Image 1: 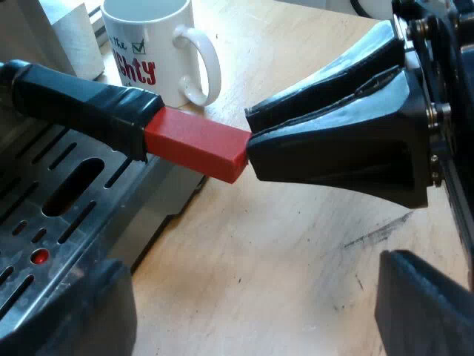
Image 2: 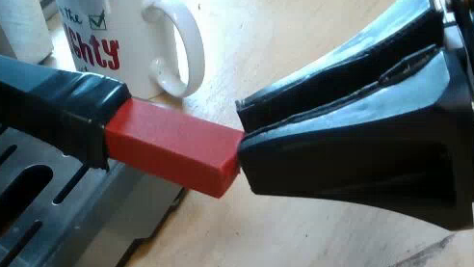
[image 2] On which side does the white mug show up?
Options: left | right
left
